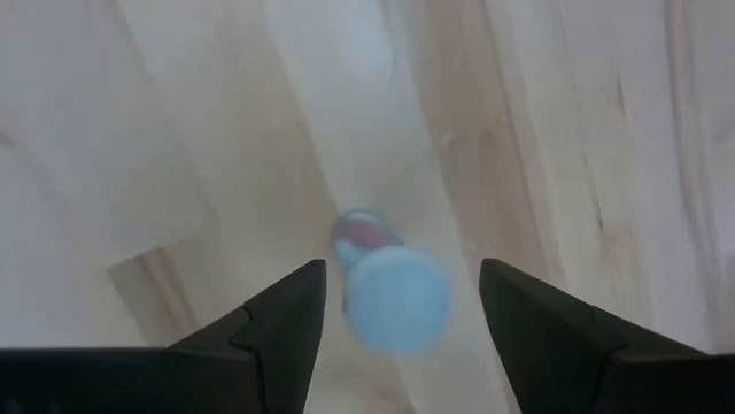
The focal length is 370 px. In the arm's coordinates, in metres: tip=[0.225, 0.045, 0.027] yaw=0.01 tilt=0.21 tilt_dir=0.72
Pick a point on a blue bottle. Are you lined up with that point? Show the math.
Blue bottle: pixel (391, 292)
Going straight down, the gripper lands at: (405, 272)
Error right in the picture ≈ -0.005 m
Error up in the picture ≈ -0.005 m
Picture right, in the arm's axes = (cos(yaw), sin(yaw)) = (cos(0.01), sin(0.01)) = (1.000, 0.010)
Picture up, in the arm's axes = (-sin(yaw), cos(yaw)) = (-0.010, 1.000)
Move = error right × picture right + error up × picture up = -0.005 × (1.000, 0.010) + (-0.005) × (-0.010, 1.000) = (-0.005, -0.005) m
New position = tip + move = (0.225, 0.045) + (-0.005, -0.005) = (0.220, 0.040) m
Length of the move = √((-0.005)² + (-0.005)²) = 0.007 m
Lined up (within 0.02 m)? 0.007 < 0.02, so yes
